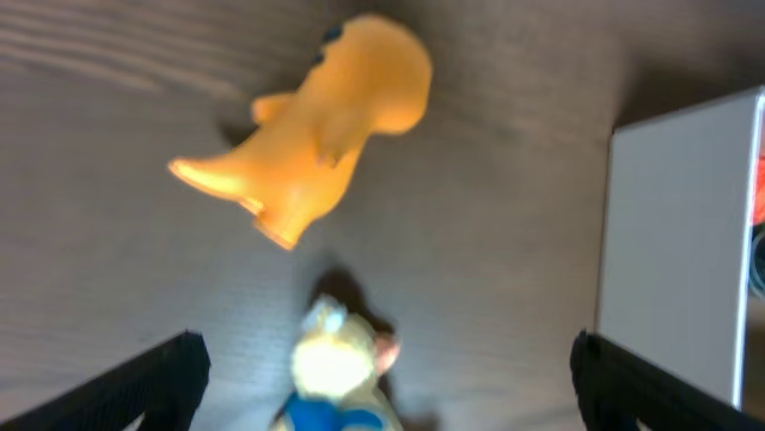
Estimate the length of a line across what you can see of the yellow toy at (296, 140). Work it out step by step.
True size: about 12.9 cm
Edges: (235, 200), (409, 32)
Size in the image = sqrt((409 - 235)^2 + (200 - 32)^2) = 242 px
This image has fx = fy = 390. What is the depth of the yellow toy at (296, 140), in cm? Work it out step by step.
Distance from the camera = focal length * true size / size in the image = 390 * 12.9 / 242 = 20.8 cm
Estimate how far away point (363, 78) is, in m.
0.201
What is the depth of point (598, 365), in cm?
8.5
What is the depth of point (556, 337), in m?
0.285
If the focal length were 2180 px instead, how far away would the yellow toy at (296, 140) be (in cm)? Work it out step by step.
Distance from the camera = focal length * true size / size in the image = 2180 * 12.9 / 242 = 116.2 cm
